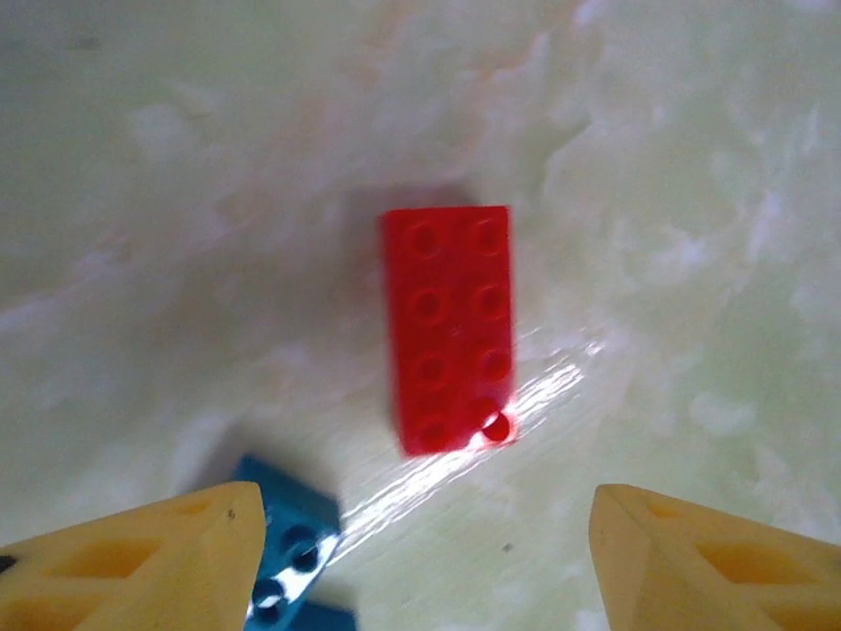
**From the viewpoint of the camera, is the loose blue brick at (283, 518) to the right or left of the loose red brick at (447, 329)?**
left

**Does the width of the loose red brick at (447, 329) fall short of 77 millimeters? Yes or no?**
yes

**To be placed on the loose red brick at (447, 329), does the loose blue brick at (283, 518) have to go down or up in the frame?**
up

